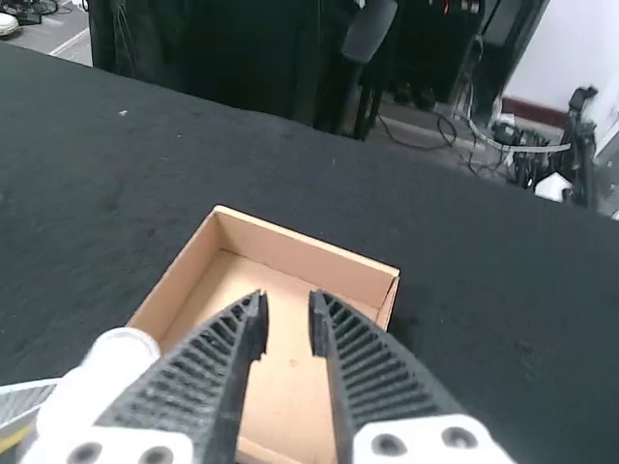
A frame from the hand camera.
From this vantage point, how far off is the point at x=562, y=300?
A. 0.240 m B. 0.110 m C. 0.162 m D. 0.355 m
D.
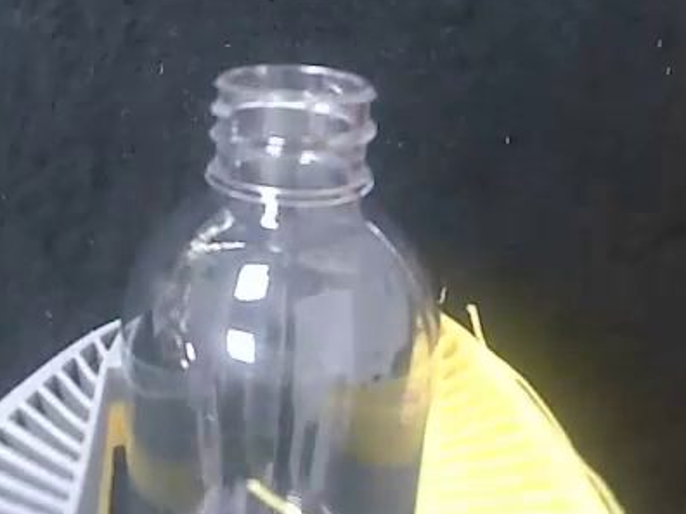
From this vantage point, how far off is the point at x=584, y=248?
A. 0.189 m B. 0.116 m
A.
